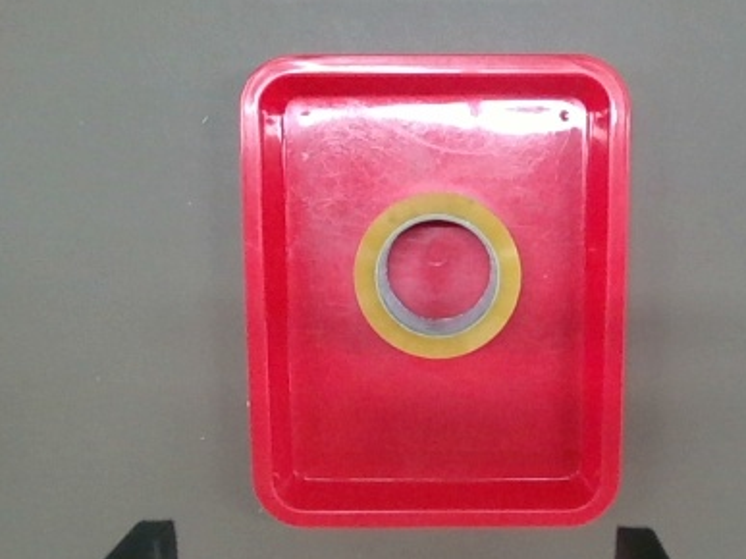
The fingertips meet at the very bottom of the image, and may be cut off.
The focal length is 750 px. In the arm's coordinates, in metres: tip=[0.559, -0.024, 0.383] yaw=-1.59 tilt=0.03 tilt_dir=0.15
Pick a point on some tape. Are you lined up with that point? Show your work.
Tape: pixel (436, 338)
Where the gripper would land: (435, 308)
Error right in the picture ≈ 0.002 m
Error up in the picture ≈ -0.013 m
Picture right, in the arm's axes = (cos(yaw), sin(yaw)) = (cos(-1.59), sin(-1.59)) = (-0.019, -1.000)
Picture up, in the arm's axes = (-sin(yaw), cos(yaw)) = (1.000, -0.019)
Move = error right × picture right + error up × picture up = 0.002 × (-0.019, -1.000) + (-0.013) × (1.000, -0.019) = (-0.013, -0.002) m
New position = tip + move = (0.559, -0.024) + (-0.013, -0.002) = (0.546, -0.026) m
Length of the move = √((-0.013)² + (-0.002)²) = 0.013 m
Lined up (within 0.02 m)? 0.013 < 0.02, so yes
